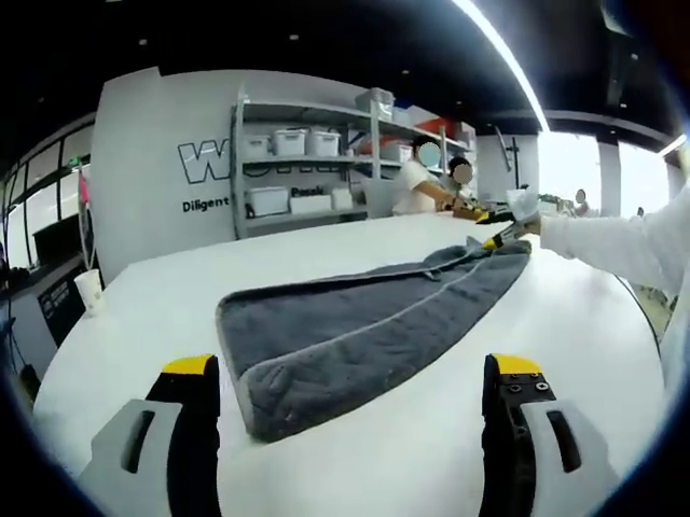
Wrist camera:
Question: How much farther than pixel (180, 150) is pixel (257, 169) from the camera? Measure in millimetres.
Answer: Pixel (257, 169) sits 590 mm further back.

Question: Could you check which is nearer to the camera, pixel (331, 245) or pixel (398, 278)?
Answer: The nearer one is pixel (398, 278).

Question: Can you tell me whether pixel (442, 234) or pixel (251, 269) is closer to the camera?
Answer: It looks like pixel (251, 269) is nearer.

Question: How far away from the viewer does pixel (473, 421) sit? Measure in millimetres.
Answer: It's roughly 123 mm from the lens.

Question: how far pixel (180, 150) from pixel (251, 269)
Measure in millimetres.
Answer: Just about 2286 mm.

